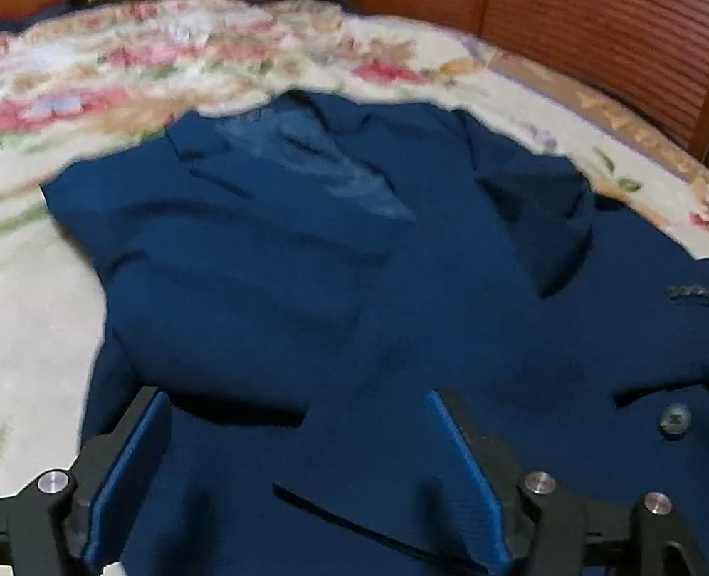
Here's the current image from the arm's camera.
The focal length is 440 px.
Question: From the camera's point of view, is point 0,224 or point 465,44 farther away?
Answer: Point 465,44.

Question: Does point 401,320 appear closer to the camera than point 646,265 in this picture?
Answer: Yes.

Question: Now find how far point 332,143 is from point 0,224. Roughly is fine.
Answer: Approx. 12in.

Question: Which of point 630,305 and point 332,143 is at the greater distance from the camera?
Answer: Point 332,143.

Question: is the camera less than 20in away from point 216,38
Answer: No.

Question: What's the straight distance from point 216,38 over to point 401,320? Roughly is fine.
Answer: Approx. 34in.

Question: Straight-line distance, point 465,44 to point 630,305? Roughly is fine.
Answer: Approx. 28in.

